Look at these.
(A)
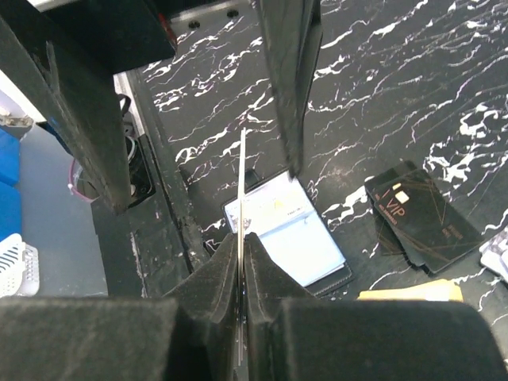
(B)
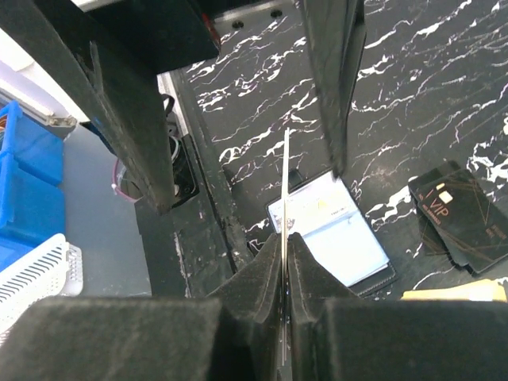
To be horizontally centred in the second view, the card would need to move left.
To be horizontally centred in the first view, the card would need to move left.
